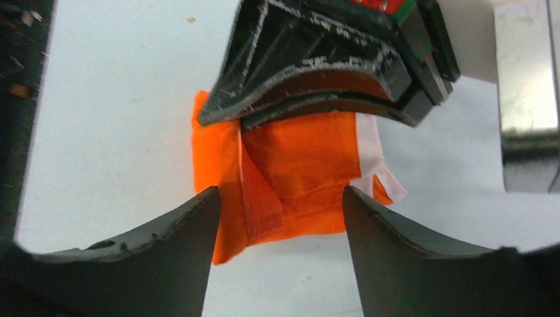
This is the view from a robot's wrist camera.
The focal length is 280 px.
greater camera distance (the point at (193, 108), the point at (454, 101))	point at (454, 101)
distance from the point at (367, 234) to the point at (531, 214) (meters)	0.356
deeper of the point at (367, 234) and the point at (428, 224)	point at (428, 224)
the point at (436, 297) depth from viewpoint (meters)	0.061
estimated depth of the point at (531, 214) (meters)	0.337
the point at (32, 40) observed depth (meters)	0.172
